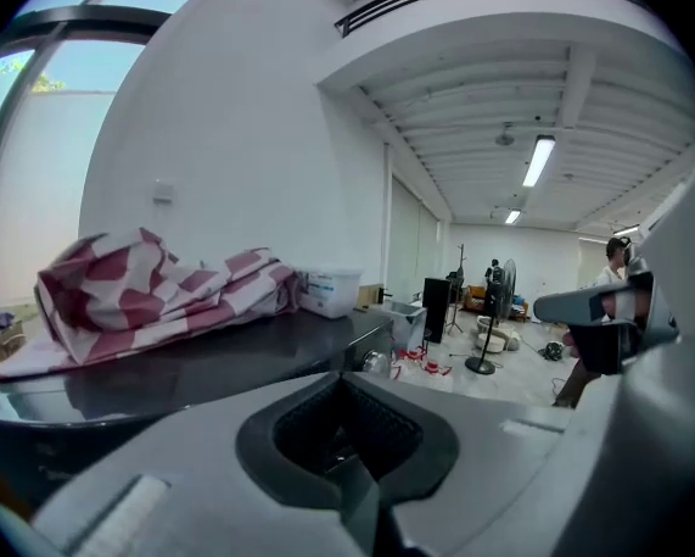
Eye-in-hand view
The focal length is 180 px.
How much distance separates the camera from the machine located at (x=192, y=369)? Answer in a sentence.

Its depth is about 0.4 ft.

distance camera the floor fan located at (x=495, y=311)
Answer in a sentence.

The camera is 5.9 ft from the floor fan located at (x=495, y=311).

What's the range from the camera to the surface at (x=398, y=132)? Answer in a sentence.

It's 6.5 ft away.

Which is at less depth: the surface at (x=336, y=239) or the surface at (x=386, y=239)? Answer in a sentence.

That would be the surface at (x=336, y=239).

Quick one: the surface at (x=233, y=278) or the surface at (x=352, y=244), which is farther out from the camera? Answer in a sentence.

The surface at (x=352, y=244) is further.

